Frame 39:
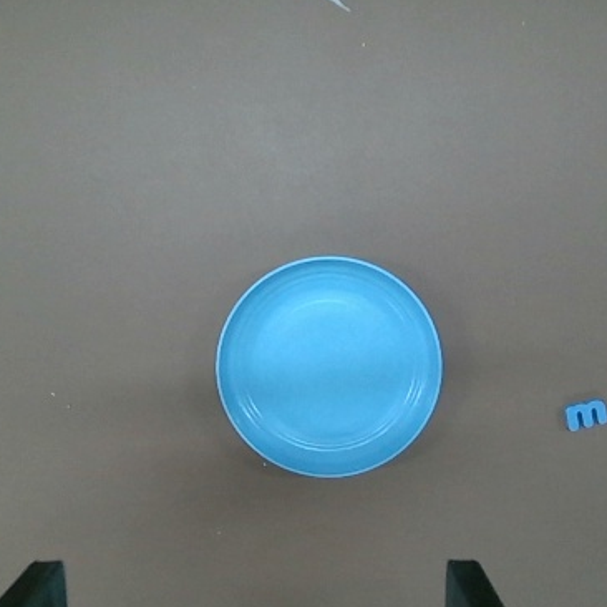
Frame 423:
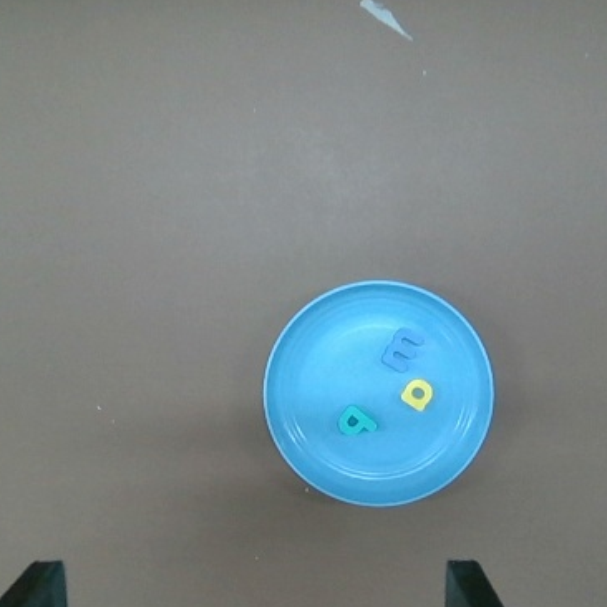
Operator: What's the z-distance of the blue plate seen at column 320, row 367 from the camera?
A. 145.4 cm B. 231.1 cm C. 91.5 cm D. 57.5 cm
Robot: D.
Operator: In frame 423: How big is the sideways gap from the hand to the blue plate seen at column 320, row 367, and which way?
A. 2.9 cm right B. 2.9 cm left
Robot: A.
